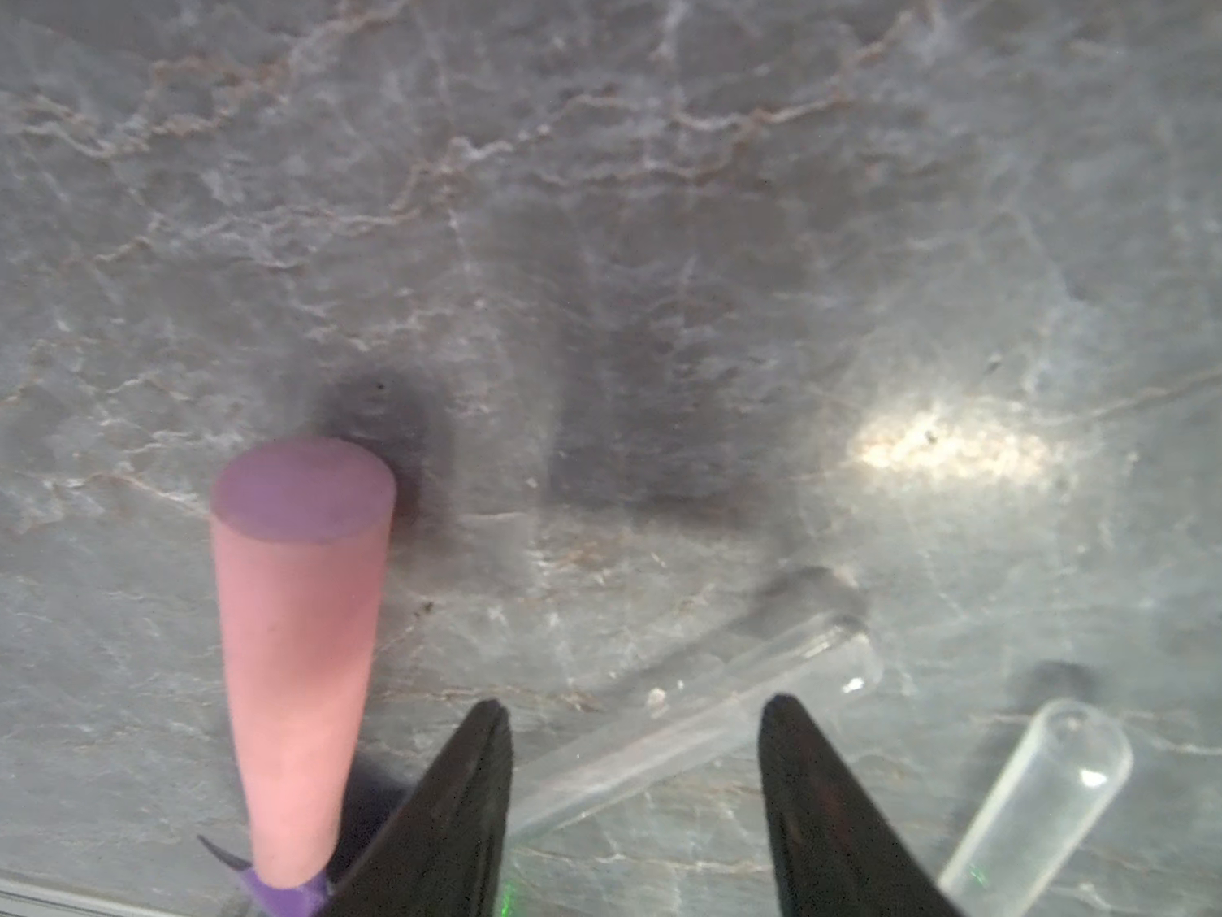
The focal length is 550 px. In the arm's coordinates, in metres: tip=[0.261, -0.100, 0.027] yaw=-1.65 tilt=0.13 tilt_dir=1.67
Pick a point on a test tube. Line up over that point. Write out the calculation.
Test tube: pixel (1065, 776)
Going straight down, the gripper lands at: (636, 646)
Error right in the image ≈ 0.084 m
Error up in the image ≈ -0.017 m
Image right, in the arm's axes = (cos(yaw), sin(yaw)) = (cos(-1.65), sin(-1.65)) = (-0.079, -0.997)
Image up, in the arm's axes = (-sin(yaw), cos(yaw)) = (0.997, -0.079)
Move = error right · image right + error up · image up = 0.084 · (-0.079, -0.997) + (-0.017) · (0.997, -0.079) = (-0.024, -0.082) m
New position = tip + move = (0.261, -0.100) + (-0.024, -0.082) = (0.237, -0.182) m
Distance to move = √((-0.024)² + (-0.082)²) = 0.085 m
Lined up before moving (within 0.02 m)? 0.085 ≥ 0.02, so no
